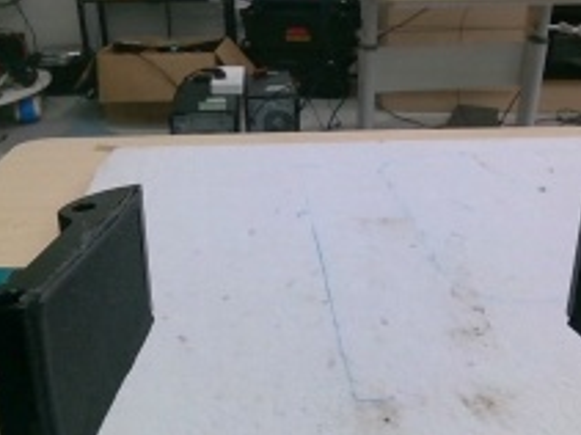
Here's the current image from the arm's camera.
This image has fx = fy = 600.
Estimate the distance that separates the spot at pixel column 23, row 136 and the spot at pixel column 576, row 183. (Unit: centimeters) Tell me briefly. Roughly 239 cm in a straight line.
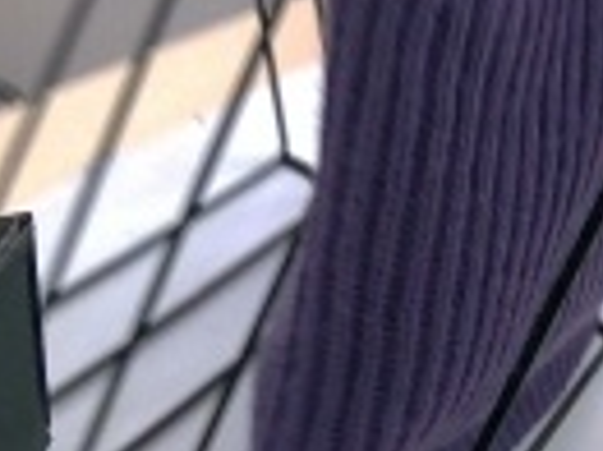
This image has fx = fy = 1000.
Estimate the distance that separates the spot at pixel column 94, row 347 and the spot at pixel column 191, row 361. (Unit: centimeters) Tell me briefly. Roughly 3 cm in a straight line.
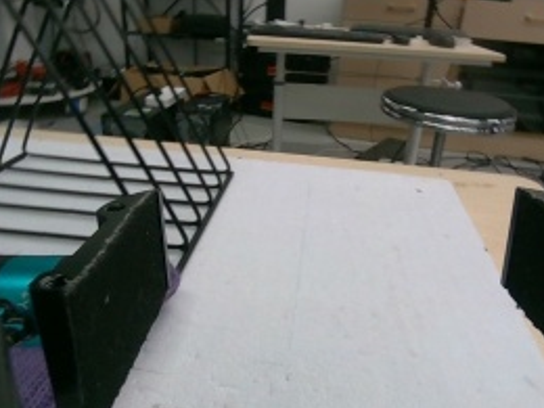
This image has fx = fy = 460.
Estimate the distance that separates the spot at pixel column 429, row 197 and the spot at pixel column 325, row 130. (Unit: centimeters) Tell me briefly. Roughly 236 cm in a straight line.
